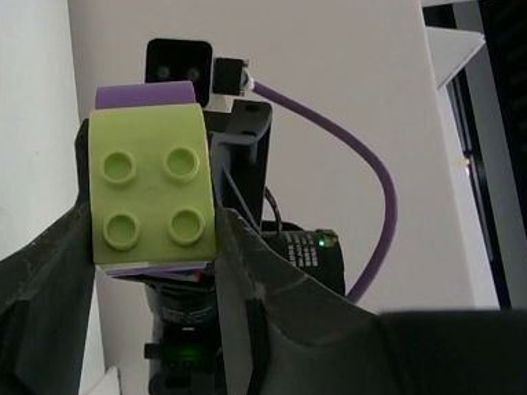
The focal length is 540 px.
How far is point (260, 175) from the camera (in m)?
0.281
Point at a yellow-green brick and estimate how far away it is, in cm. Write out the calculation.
Position in the image: (152, 207)
Opposite edges: (146, 106), (155, 266)
Span in pixels = sqrt((155 - 146)^2 + (266 - 106)^2) = 160 px
Actual span: about 4.4 cm
Depth = focal length * actual span / span in pixels = 540 * 4.4 / 160 = 14.8 cm
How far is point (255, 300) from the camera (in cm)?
8.2
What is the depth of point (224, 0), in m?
0.851
